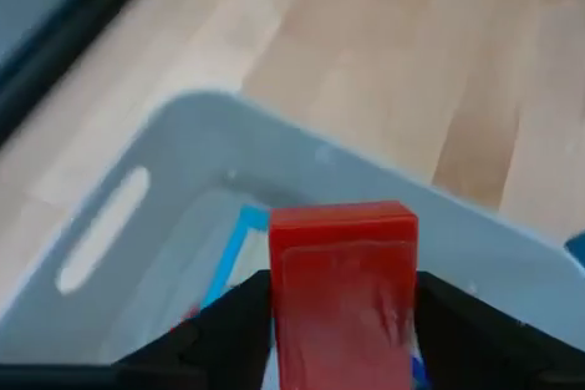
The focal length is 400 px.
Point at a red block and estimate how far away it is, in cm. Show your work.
Location: (342, 246)
Edges: (276, 323), (411, 316)
Size in pixels = √((411 − 276)² + (323 − 316)²) = 135 px
Physical size ≈ 3.1 cm
Distance from the camera = focal length × physical size / size in pixels = 400 × 3.1 / 135 = 9.2 cm
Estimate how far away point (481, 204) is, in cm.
26.2
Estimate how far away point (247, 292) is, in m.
0.089
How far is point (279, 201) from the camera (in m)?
0.228
